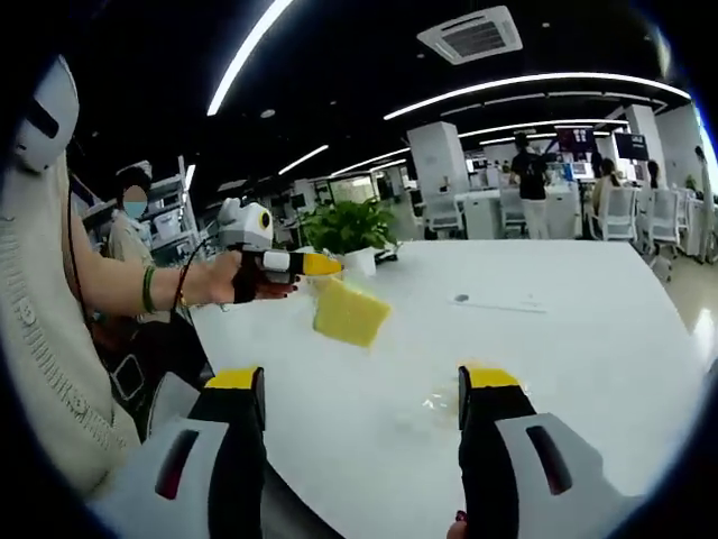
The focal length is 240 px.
Scanning the photo from top to bottom, do you reach the yellow silicone block at (350, 317) before the green plant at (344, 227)?
Answer:
no
Would a computed width ratio of the yellow silicone block at (350, 317) over the green plant below one be a mistake?
Answer:
no
Sorting the green plant and the yellow silicone block at (350, 317) by pixel row counted from the top, largest first, which ends up first in the list: the yellow silicone block at (350, 317) or the green plant?
Answer:
the yellow silicone block
Pulled directly away from the camera, would the green plant lead the way ahead of the yellow silicone block at (350, 317)?
Answer:
yes
